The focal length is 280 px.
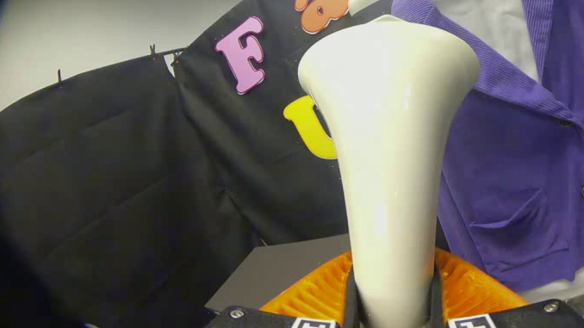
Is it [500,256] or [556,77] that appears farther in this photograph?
[500,256]

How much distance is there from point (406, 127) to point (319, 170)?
971 millimetres

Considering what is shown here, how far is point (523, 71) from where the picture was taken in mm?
230

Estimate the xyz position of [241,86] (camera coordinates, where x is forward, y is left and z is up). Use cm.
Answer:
(111.3, 22.1, 34.7)

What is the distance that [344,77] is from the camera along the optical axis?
4.28 inches

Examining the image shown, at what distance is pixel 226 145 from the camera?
1.19m

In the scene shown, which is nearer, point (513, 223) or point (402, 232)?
point (402, 232)

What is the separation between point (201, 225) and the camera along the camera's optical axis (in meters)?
1.14

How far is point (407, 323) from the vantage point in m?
0.09

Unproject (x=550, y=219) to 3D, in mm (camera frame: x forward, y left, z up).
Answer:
(256, -331, -106)

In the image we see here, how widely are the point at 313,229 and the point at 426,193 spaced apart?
1.09 meters

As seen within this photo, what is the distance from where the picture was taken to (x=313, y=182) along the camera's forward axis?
109.2 centimetres

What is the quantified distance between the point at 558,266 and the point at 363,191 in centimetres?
40.5

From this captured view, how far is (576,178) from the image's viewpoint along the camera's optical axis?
0.21m

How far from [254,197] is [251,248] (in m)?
0.26

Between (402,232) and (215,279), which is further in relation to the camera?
(215,279)

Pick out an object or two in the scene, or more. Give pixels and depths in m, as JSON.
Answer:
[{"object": "purple jacket", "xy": [562, 150], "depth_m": 0.221}, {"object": "white form", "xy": [489, 8], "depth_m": 0.229}]

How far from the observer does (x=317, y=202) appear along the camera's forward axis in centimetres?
110.8
